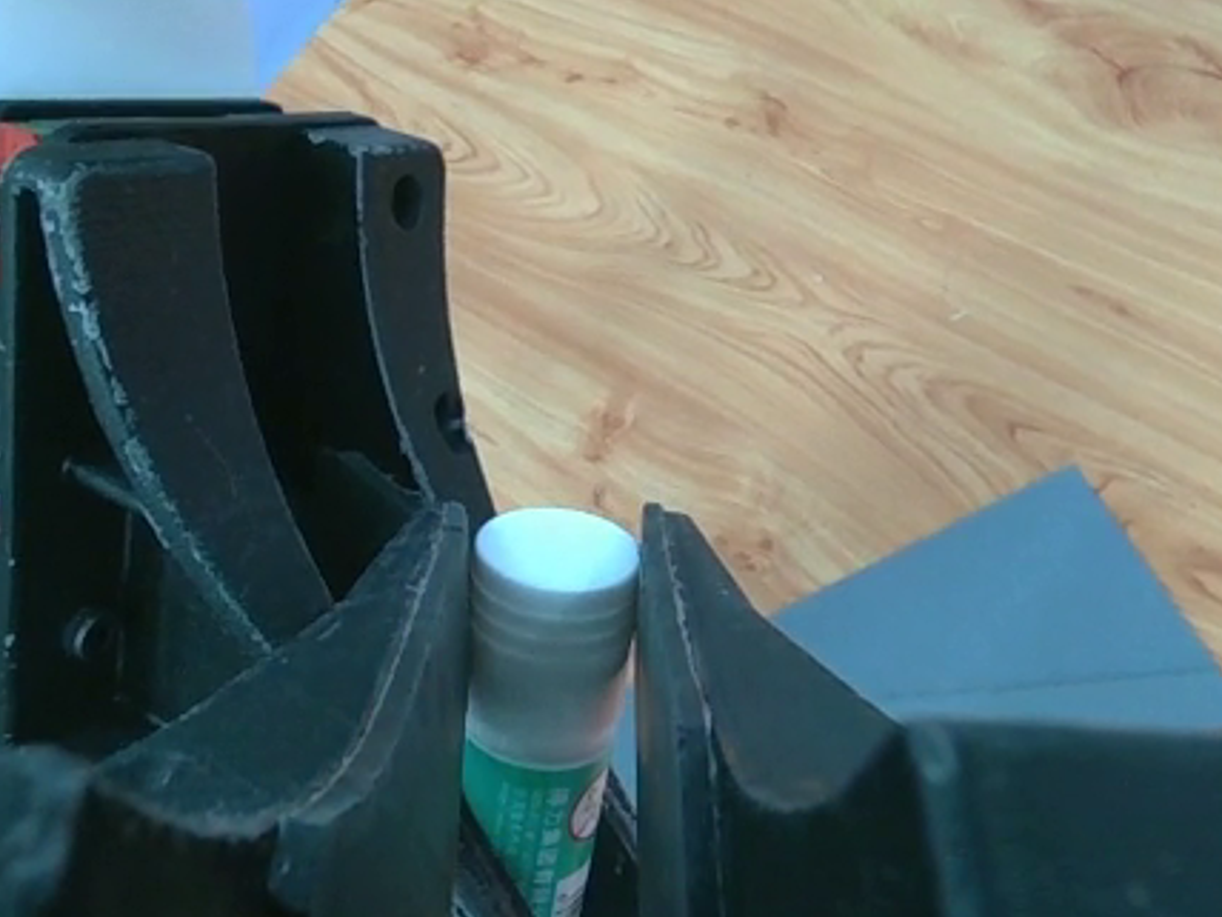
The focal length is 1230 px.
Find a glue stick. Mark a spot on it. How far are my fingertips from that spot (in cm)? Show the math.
Where the fingertips would meet: pixel (495, 544), depth ≈ 14.9 cm
Glue stick: pixel (552, 558), depth ≈ 13.9 cm
Ahead = object depth − fingertip depth = 13.9 − 14.9 = -1.0 cm
Right of the fingertips ≈ 0.7 cm
Down from the fingertips ≈ 0.0 cm
Straight-line distance = √(ahead² + right² + down²) = √((-1.0)² + 0.7² + 0.0²) = 1.2 cm
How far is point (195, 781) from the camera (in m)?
0.073
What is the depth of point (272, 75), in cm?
74.6
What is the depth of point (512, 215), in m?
0.628
